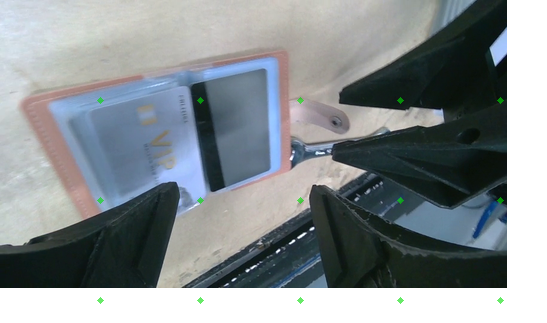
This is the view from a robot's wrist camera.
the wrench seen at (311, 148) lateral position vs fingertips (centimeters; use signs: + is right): +6.0
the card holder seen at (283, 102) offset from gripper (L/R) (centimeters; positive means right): +2.8
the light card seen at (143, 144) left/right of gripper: left
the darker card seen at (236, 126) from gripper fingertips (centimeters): 5.1
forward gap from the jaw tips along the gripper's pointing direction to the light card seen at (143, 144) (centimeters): 1.7
